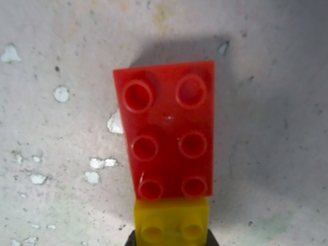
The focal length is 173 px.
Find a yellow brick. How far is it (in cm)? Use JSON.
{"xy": [170, 234], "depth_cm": 7.4}
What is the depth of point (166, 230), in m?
0.073
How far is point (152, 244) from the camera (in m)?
0.076
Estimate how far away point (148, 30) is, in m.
0.067
